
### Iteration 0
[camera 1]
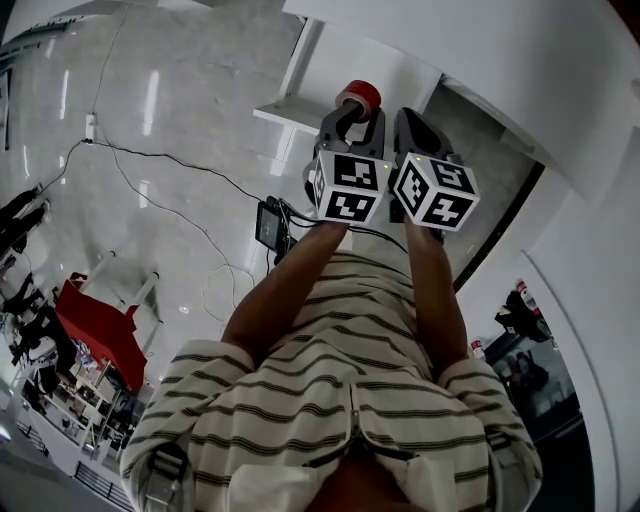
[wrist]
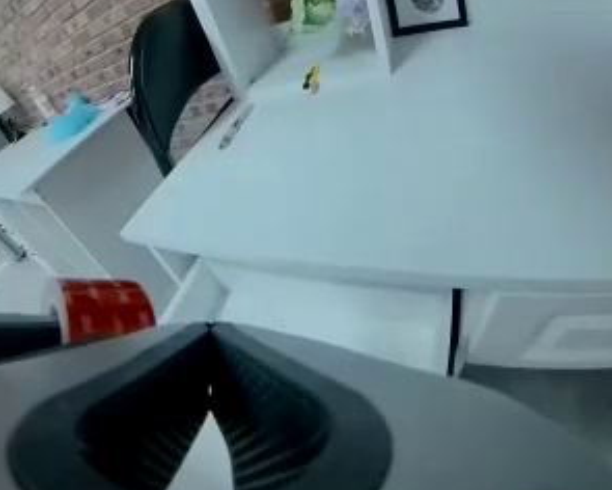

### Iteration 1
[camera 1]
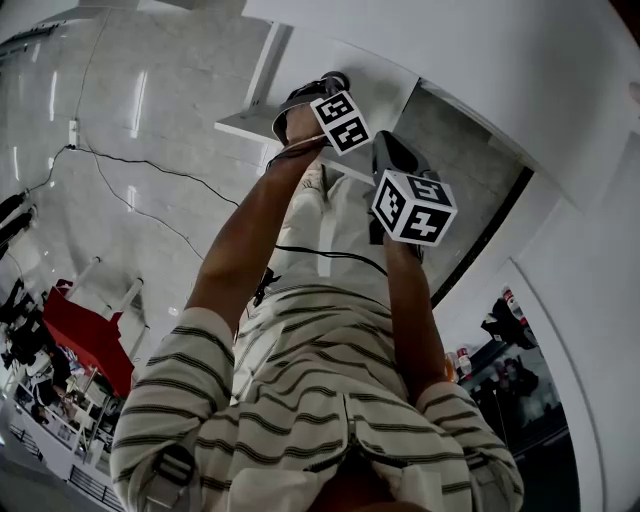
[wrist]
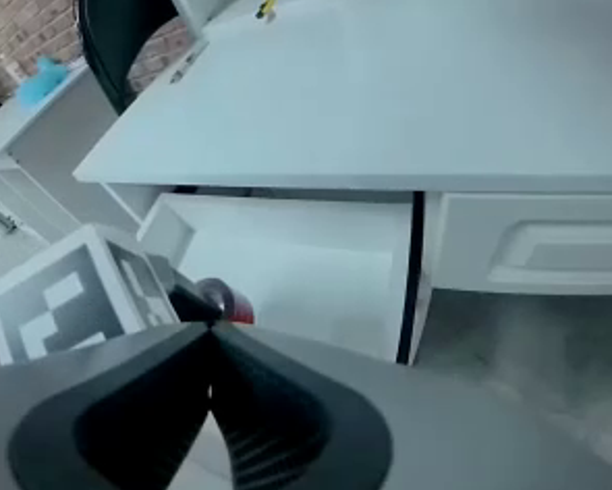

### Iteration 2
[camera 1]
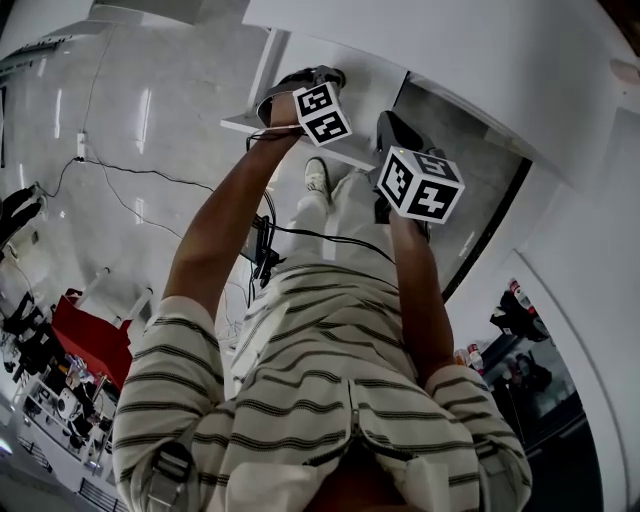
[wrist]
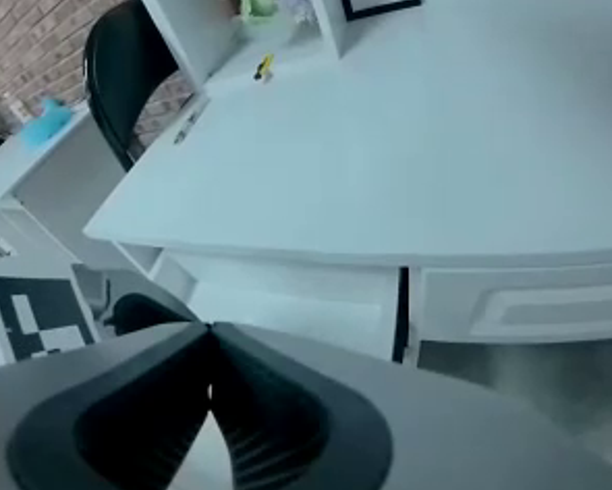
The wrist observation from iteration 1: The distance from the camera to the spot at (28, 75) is 989 millimetres.
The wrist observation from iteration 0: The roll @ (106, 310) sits 117 millimetres from the camera.
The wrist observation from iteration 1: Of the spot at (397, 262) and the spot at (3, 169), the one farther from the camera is the spot at (3, 169).
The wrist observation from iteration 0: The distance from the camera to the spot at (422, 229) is 258 millimetres.
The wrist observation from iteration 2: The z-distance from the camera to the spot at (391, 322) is 325 millimetres.
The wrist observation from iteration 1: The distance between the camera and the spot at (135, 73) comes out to 925 millimetres.
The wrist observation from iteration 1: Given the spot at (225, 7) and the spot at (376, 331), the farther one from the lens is the spot at (225, 7).
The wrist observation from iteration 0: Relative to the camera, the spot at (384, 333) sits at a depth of 412 millimetres.
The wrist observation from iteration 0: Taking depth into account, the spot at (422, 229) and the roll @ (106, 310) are 229 millimetres apart.
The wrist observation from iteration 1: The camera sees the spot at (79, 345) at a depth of 92 millimetres.
